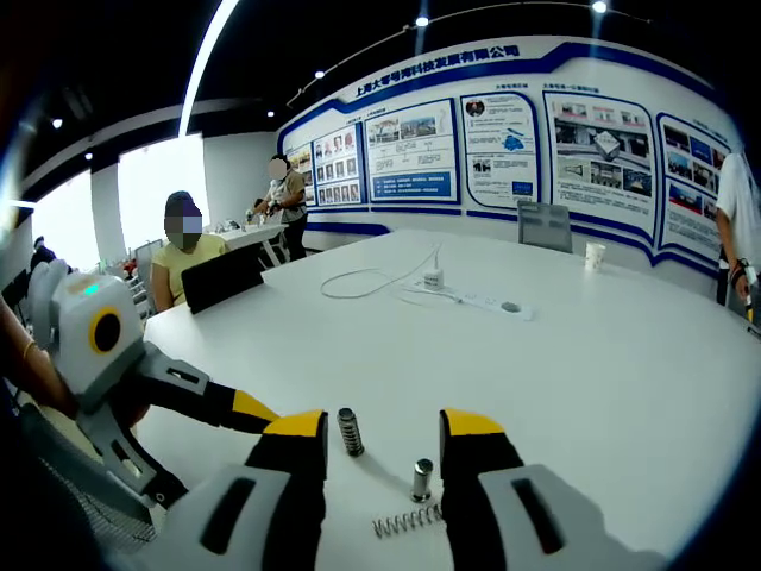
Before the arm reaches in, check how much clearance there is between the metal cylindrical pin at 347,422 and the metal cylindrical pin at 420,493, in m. 0.06 m
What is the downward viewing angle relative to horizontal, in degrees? 22°
